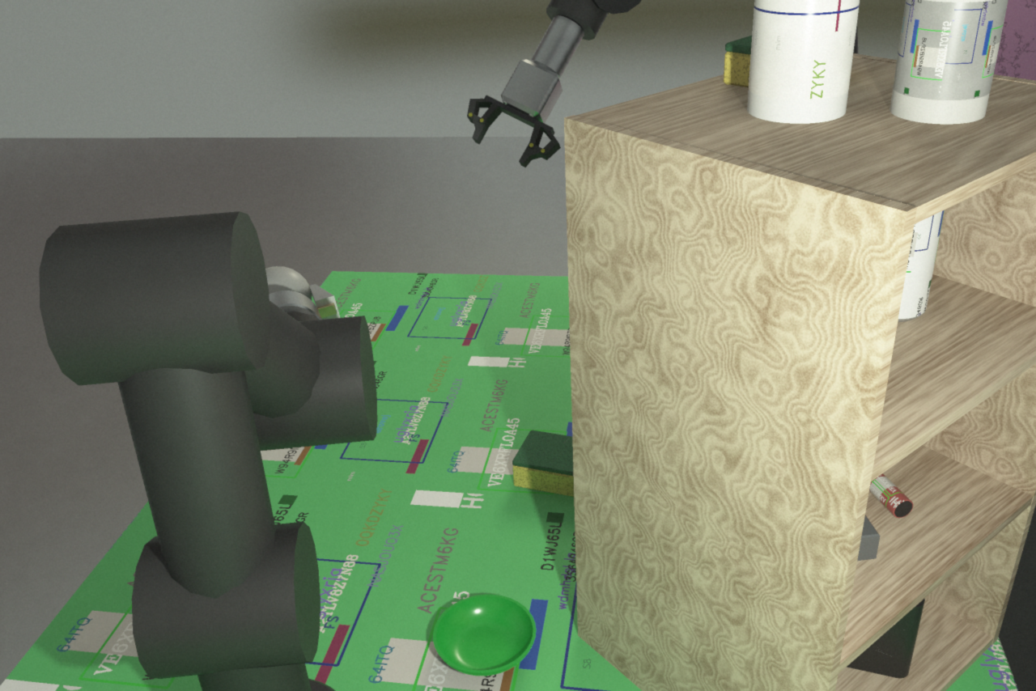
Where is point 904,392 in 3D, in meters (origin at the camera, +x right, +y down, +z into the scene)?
(0.258, 0.031, 0.615)

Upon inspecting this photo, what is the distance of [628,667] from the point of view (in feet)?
2.723

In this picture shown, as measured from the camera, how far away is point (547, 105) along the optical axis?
3.418ft

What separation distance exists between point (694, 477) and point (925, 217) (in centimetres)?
26.2

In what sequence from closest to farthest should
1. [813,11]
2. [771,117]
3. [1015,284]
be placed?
[813,11] → [771,117] → [1015,284]

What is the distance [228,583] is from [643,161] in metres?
0.400

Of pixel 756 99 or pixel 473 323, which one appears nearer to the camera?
pixel 756 99

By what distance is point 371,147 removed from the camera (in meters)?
5.317

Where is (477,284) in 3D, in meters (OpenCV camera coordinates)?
(-0.071, -0.105, 1.588)

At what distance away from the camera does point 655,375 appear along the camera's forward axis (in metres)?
0.657

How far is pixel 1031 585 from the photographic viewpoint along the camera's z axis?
5.072 feet

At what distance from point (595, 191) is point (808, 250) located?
175 millimetres

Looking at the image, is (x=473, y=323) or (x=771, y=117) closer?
(x=771, y=117)

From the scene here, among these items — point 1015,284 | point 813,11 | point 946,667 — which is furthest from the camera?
point 946,667

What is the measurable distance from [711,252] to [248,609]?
1.292 ft

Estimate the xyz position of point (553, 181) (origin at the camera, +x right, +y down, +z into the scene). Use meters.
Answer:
(0.178, -0.827, 4.642)

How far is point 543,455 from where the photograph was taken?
1.082 meters

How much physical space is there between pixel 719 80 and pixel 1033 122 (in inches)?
8.82

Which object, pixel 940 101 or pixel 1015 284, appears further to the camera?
pixel 1015 284

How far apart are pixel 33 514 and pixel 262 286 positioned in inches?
88.54

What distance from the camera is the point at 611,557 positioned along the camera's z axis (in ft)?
2.588

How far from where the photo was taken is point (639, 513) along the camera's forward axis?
0.732 m

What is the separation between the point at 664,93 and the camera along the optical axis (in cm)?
68.6
